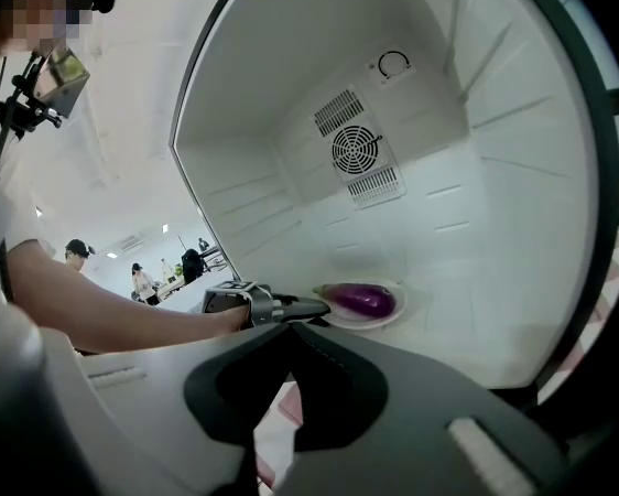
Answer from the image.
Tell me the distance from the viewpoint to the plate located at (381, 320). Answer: In this image, the depth of the plate located at (381, 320) is roughly 239 mm.
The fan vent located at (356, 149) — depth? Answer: The camera is separated from the fan vent located at (356, 149) by 252 mm.
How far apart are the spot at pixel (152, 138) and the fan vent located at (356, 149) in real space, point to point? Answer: Straight-line distance, the spot at pixel (152, 138) to the fan vent located at (356, 149): 4224 mm.
